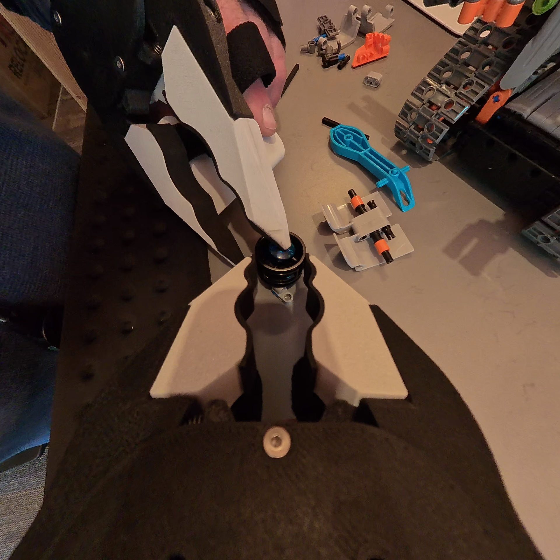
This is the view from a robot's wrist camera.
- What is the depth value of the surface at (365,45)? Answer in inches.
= 9.6
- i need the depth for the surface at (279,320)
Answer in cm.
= 16.0
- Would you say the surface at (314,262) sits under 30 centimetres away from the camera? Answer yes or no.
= yes
